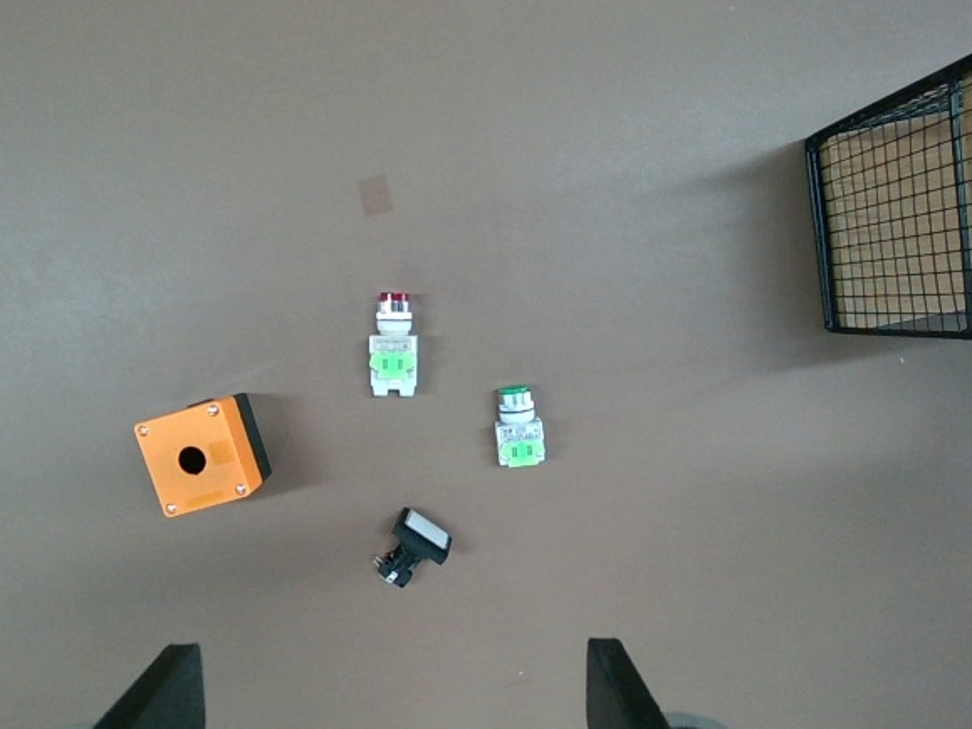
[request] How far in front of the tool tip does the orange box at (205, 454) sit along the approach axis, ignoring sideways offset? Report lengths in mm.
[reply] Approximately 329 millimetres.
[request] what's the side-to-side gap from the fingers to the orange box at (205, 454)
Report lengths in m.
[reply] Best guess: 0.168 metres to the left.
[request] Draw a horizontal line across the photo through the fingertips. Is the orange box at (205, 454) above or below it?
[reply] The orange box at (205, 454) appears above the fingertips in the photo.
